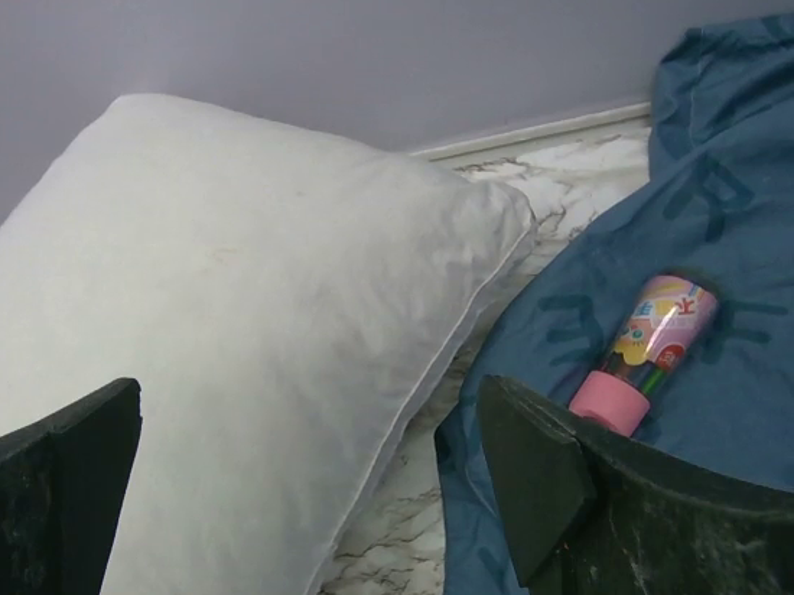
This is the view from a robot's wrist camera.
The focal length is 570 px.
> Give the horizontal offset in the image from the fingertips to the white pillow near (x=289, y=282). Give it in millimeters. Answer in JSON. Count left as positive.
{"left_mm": 17}
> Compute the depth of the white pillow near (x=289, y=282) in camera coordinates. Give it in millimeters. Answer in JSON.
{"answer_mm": 323}
